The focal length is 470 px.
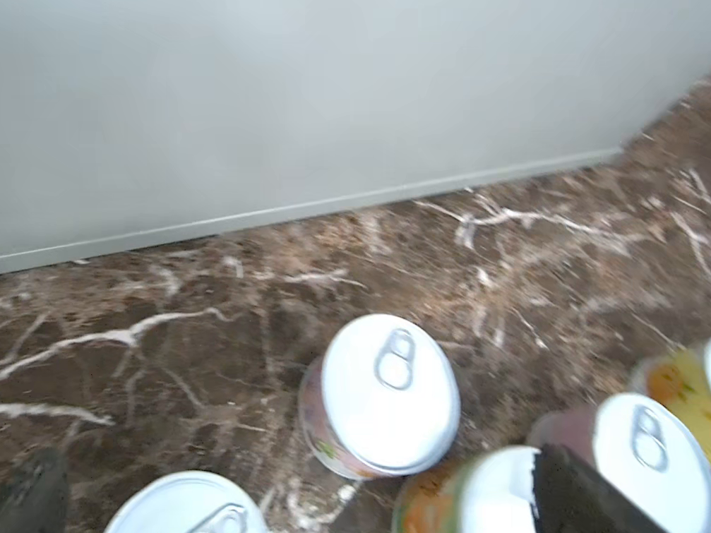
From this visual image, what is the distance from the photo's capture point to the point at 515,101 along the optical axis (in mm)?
316

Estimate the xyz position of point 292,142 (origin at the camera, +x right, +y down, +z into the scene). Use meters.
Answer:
(-0.037, -0.067, 0.265)

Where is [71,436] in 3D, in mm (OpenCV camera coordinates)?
(-158, 87, 258)

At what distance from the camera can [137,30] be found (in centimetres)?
16.3

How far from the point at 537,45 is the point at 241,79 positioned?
171 mm

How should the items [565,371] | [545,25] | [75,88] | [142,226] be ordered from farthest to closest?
1. [565,371]
2. [142,226]
3. [545,25]
4. [75,88]

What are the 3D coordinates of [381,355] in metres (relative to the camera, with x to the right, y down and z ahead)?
(0.012, 0.044, 0.271)

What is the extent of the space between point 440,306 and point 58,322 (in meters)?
0.260

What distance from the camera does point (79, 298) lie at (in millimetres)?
284

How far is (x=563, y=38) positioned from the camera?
0.273m

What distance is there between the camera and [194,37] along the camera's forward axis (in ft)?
0.575

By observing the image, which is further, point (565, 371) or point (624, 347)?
point (624, 347)

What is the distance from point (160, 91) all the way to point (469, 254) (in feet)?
0.897

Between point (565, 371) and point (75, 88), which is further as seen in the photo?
point (565, 371)

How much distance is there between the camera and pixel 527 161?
416 mm

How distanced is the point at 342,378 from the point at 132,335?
0.441ft

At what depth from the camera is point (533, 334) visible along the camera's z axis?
1.259ft

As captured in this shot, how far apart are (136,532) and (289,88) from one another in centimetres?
19.6

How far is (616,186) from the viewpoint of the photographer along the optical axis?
1.583 ft

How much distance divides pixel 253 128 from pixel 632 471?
10.75 inches

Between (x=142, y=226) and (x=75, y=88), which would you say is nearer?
(x=75, y=88)

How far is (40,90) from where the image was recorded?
0.169 metres

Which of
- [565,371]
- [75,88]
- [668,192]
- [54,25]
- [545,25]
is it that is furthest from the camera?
[668,192]
